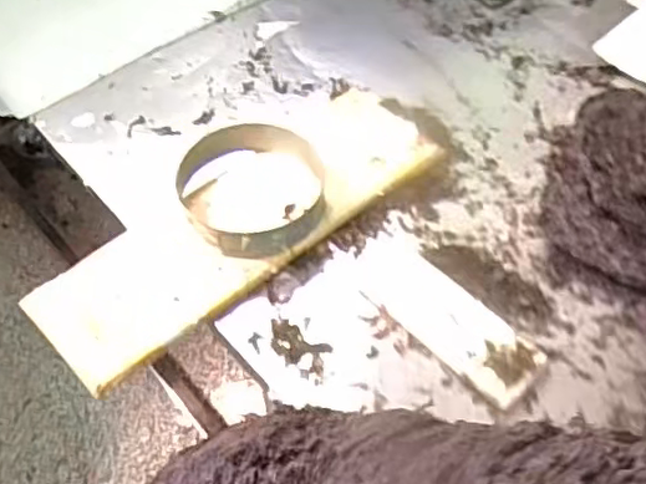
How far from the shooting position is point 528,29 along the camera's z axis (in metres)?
1.11

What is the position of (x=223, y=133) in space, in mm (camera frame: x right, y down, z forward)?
(-123, -132, 917)

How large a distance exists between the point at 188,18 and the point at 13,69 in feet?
0.88

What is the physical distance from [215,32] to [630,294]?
0.68 metres

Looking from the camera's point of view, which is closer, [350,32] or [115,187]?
[115,187]

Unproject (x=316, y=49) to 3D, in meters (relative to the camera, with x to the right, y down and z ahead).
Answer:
(-0.011, -0.278, 1.089)

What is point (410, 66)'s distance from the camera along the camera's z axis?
1053 millimetres

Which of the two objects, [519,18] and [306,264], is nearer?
[306,264]

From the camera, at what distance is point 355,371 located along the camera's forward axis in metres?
0.77

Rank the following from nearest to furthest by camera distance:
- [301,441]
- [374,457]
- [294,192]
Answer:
[374,457], [301,441], [294,192]

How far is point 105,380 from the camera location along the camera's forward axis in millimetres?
748

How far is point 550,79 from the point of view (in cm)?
104.0

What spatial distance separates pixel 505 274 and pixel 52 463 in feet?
3.11

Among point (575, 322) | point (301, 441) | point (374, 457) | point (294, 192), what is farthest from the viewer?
point (294, 192)

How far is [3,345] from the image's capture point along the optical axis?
59.71 inches

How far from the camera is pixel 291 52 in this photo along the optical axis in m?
1.08

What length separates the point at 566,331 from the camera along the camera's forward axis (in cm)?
80.1

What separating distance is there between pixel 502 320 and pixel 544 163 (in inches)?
10.18

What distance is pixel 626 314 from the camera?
81.1 cm

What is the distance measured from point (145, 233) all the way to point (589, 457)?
657 millimetres

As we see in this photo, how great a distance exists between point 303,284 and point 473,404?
0.729 ft

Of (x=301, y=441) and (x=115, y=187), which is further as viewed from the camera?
(x=115, y=187)

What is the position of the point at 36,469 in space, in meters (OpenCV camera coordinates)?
(-0.527, 0.419, 1.348)
